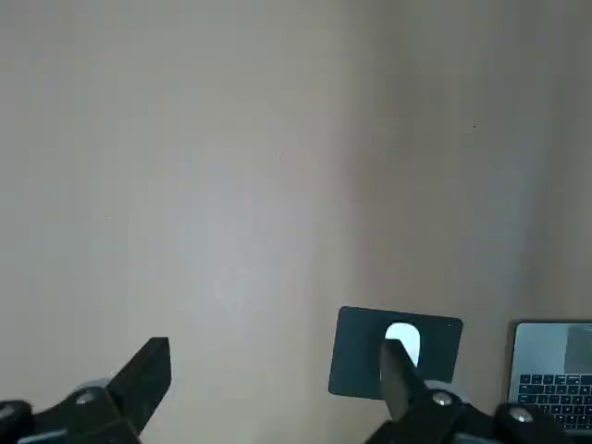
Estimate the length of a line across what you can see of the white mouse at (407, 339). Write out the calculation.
Actual span ≈ 6.5 cm
Edges: (391, 324), (419, 350)
Span in the image = √((419 − 391)² + (350 − 324)²) = 38 px
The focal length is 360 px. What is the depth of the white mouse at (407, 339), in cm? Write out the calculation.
Distance from the camera = focal length × actual span / span in the image = 360 × 6.5 / 38 = 61.6 cm
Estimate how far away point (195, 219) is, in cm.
57.8
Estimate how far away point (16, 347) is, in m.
0.621
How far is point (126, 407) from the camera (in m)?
0.107
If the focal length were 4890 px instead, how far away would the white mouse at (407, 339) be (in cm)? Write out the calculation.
Distance from the camera = focal length × actual span / span in the image = 4890 × 6.5 / 38 = 836.4 cm
